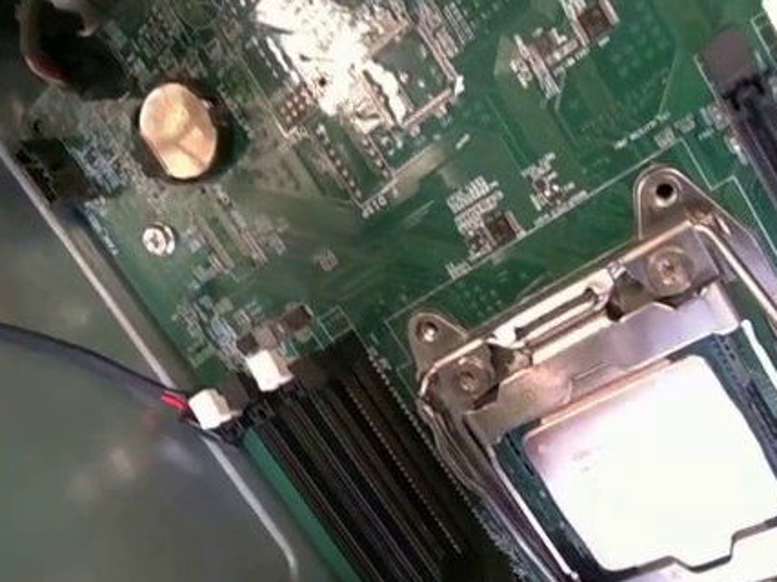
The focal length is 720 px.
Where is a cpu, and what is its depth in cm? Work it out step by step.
Location: (681, 464)
Endpoints: (569, 525), (750, 427)
Apparent span = sqrt((750 - 569)**2 + (525 - 427)**2) = 206 px
Real span ~ 4.3 cm
Depth = focal length * real span / apparent span = 720 * 4.3 / 206 = 15.0 cm
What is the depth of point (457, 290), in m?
0.156
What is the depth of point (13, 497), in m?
0.138
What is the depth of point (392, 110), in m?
0.146
